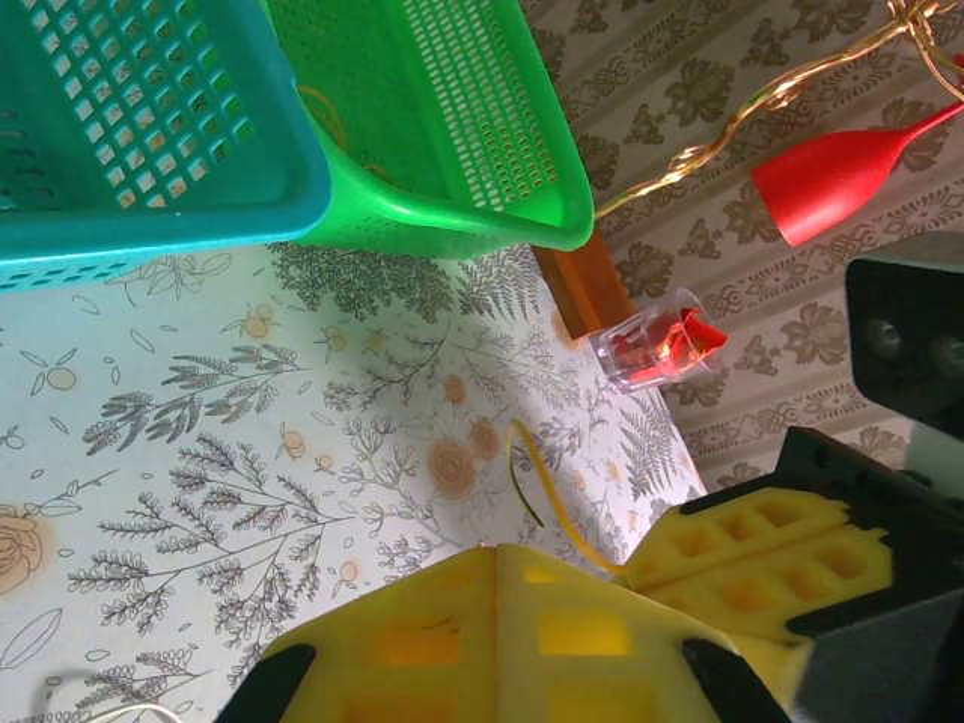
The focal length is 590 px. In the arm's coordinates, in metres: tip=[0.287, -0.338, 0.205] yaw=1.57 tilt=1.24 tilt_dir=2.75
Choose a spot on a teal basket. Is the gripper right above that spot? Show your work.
Teal basket: at (158, 136)
Going straight down, the gripper lands at: (101, 682)
Gap right in the picture ≈ -0.061 m (measured in the arm's xy plane; from this camera angle, the point appears right of the landing spot)
Gap up in the picture ≈ 0.189 m
Picture right, in the arm's axes = (cos(yaw), sin(yaw)) = (cos(1.57), sin(1.57)) = (0.001, 1.000)
Picture up, in the arm's axes = (-sin(yaw), cos(yaw)) = (-1.000, 0.001)
Move = gap right · picture right + gap up · picture up = -0.061 · (0.001, 1.000) + 0.189 · (-1.000, 0.001) = (-0.189, -0.061) m
Goal = tip + move = (0.287, -0.338) + (-0.189, -0.061) = (0.098, -0.399) m
Distance to move = √((-0.189)² + (-0.061)²) = 0.199 m
Lined up (within 0.02 m)? 0.199 ≥ 0.02, so no
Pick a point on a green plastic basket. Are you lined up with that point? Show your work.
Green plastic basket: at (446, 139)
Going straight down, the gripper lands at: (101, 682)
Gap right in the picture ≈ 0.115 m
Gap up in the picture ≈ 0.396 m
Picture right, in the arm's axes = (cos(yaw), sin(yaw)) = (cos(1.57), sin(1.57)) = (0.001, 1.000)
Picture up, in the arm's axes = (-sin(yaw), cos(yaw)) = (-1.000, 0.001)
Move = gap right · picture right + gap up · picture up = 0.115 · (0.001, 1.000) + 0.396 · (-1.000, 0.001) = (-0.396, 0.115) m
Goal = tip + move = (0.287, -0.338) + (-0.396, 0.115) = (-0.109, -0.223) m
Distance to move = √((-0.396)² + 0.115²) = 0.412 m
Lined up (within 0.02 m)? 0.412 ≥ 0.02, so no
